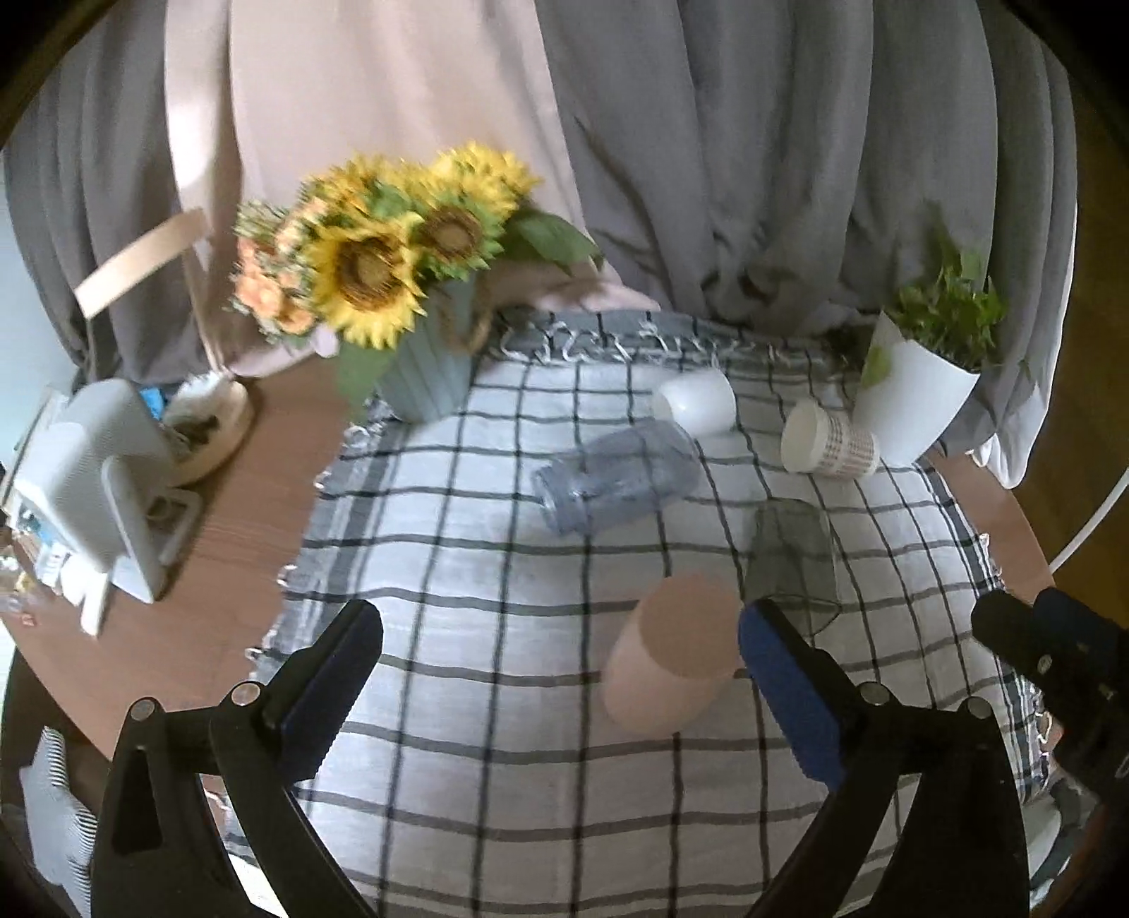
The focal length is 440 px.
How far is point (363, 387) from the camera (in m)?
0.30
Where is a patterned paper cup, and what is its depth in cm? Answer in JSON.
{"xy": [829, 438], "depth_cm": 34.9}
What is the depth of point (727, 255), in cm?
44.4
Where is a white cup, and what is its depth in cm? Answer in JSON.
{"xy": [695, 400], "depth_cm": 38.6}
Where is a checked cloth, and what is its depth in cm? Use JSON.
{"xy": [494, 777], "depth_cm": 22.3}
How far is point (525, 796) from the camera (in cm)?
21.5
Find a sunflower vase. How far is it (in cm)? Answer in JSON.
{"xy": [423, 382], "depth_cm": 40.3}
